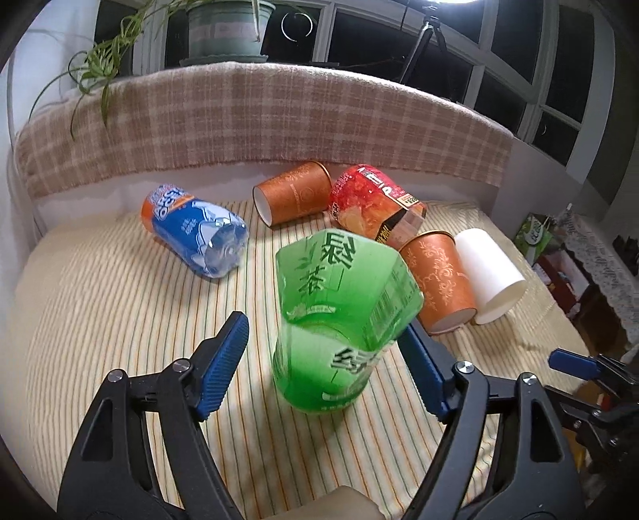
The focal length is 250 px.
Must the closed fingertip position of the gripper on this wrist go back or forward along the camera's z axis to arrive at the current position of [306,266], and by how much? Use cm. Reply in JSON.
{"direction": "back", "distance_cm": 1.8}

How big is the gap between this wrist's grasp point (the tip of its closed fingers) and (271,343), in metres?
0.084

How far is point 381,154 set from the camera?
0.340 meters

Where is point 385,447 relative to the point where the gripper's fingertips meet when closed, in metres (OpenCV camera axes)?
(0.049, 0.109, 0.004)

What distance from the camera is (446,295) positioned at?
0.189 metres

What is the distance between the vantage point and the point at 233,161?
295 millimetres

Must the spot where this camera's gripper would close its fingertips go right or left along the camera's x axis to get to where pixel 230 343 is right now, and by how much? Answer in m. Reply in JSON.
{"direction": "left", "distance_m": 0.035}

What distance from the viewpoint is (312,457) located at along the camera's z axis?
0.127 m

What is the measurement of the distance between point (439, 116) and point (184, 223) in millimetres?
379

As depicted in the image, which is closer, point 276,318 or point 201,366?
point 201,366

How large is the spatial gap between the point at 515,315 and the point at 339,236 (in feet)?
0.959

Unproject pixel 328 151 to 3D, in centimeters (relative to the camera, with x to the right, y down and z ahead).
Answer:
(1.2, -14.0, 32.0)

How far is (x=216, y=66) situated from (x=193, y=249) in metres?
0.216

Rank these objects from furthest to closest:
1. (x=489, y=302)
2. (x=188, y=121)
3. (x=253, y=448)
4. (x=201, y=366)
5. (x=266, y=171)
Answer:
(x=266, y=171)
(x=188, y=121)
(x=489, y=302)
(x=253, y=448)
(x=201, y=366)

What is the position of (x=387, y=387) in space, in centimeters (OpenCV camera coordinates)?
(5.5, 10.9, 17.4)

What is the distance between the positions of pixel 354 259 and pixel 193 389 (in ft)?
0.285

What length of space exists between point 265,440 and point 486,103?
67.90 inches

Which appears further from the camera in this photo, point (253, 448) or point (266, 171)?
point (266, 171)

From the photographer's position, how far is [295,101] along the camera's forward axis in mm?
259

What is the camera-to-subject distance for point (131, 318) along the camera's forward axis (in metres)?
0.176

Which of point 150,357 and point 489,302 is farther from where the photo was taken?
point 489,302

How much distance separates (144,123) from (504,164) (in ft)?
2.102

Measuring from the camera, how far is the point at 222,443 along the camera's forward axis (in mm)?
123

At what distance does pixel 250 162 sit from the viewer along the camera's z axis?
0.303 meters

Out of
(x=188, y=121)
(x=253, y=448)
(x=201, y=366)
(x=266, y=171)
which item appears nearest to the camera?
(x=201, y=366)

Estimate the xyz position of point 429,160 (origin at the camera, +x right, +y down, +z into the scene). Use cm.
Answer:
(18.5, -15.7, 36.3)

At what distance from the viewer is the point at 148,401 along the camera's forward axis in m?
0.055
